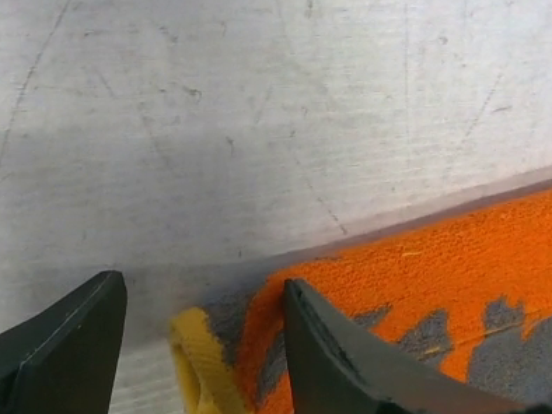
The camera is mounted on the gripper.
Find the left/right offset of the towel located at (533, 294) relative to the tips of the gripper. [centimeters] 10.7 cm right
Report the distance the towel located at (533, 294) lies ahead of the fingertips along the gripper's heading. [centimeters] 1.6 cm
